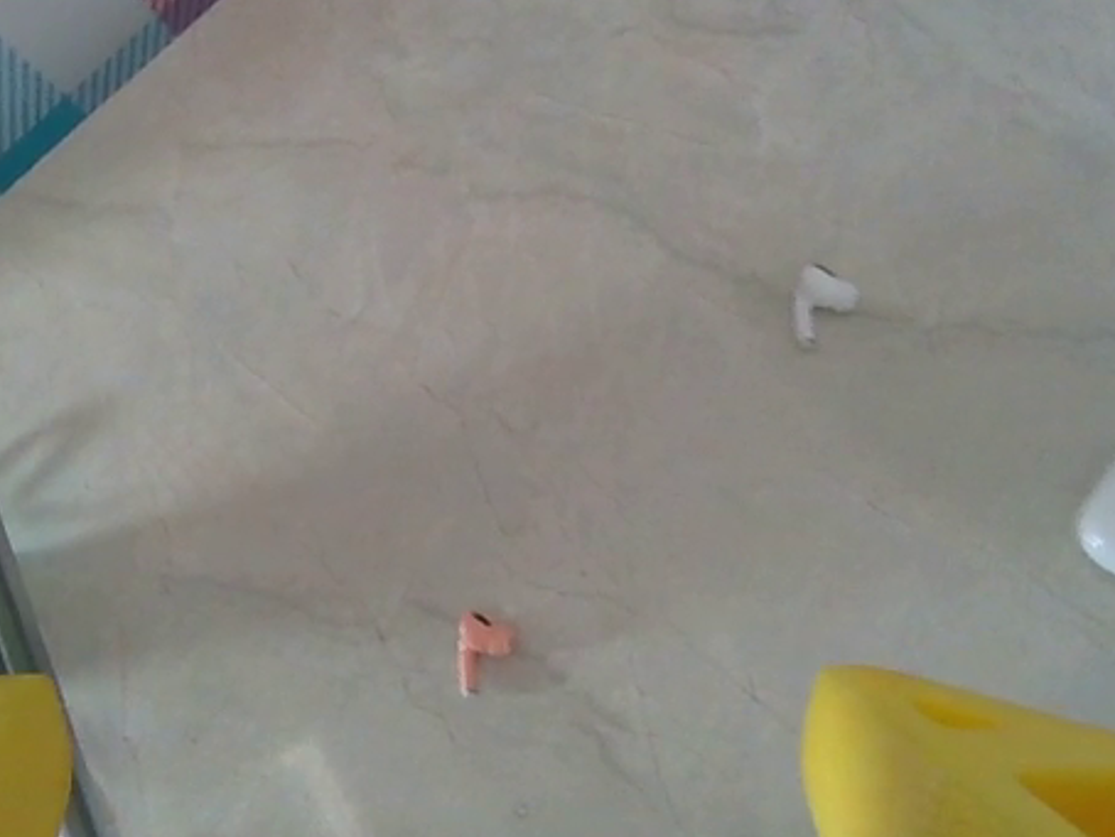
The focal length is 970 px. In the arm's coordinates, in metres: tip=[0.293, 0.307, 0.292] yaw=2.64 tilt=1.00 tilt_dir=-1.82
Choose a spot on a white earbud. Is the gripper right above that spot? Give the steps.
White earbud: at (823, 293)
Going straight down, the gripper lands at: (737, 829)
Gap right in the picture ≈ 0.064 m
Gap up in the picture ≈ 0.188 m
Picture right, in the arm's axes = (cos(yaw), sin(yaw)) = (cos(2.64), sin(2.64)) = (-0.877, 0.481)
Picture up, in the arm's axes = (-sin(yaw), cos(yaw)) = (-0.481, -0.877)
Move = gap right * picture right + gap up * picture up = 0.064 * (-0.877, 0.481) + 0.188 * (-0.481, -0.877) = (-0.147, -0.134) m
Goal = tip + move = (0.293, 0.307) + (-0.147, -0.134) = (0.146, 0.173) m
Length of the move = sqrt((-0.147)^2 + (-0.134)^2) = 0.199 m
Lined up (within 0.02 m)? 0.199 >= 0.02, so no
